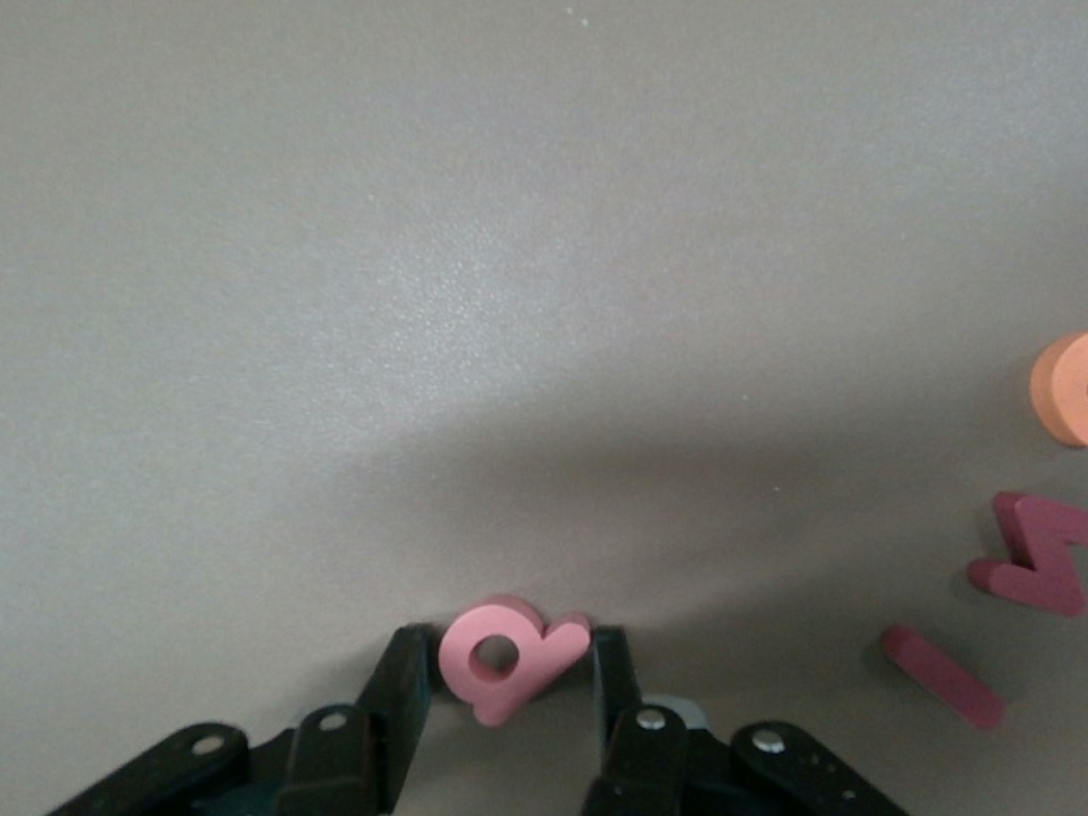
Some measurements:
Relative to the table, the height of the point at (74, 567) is 0 inches.
